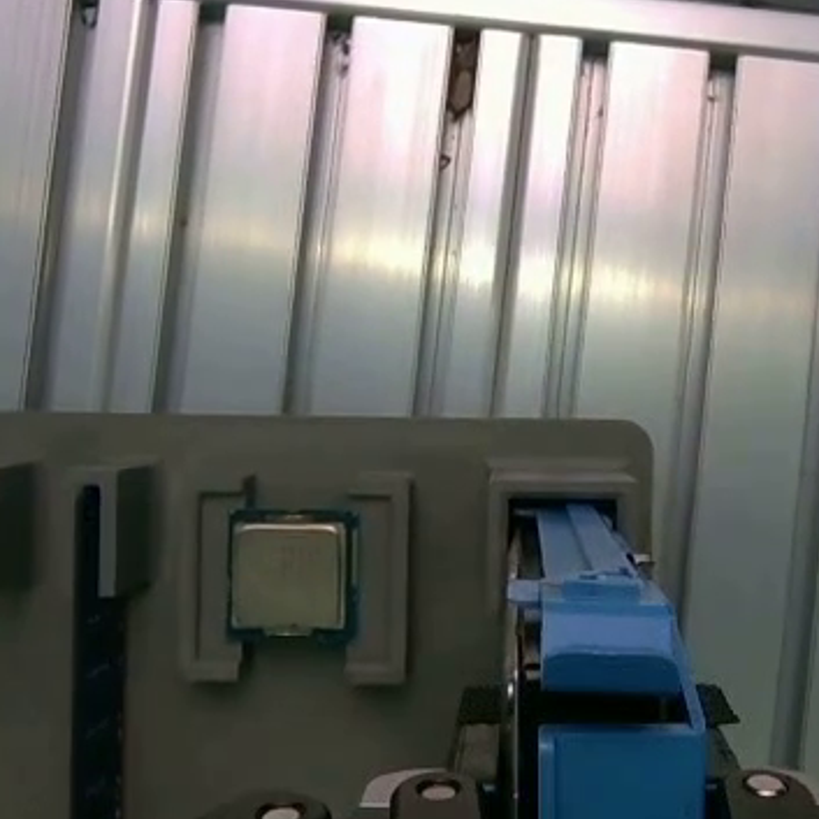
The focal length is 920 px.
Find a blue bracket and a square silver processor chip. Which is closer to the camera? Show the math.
Blue bracket: at (618, 785), depth ~ 11.8 cm
Square silver processor chip: at (288, 564), depth ~ 25.9 cm
Compare the depths: 11.8 < 25.9
Closer to the camera: blue bracket
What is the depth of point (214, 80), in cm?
28.8
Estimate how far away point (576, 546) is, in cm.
18.5
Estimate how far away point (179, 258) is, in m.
0.284
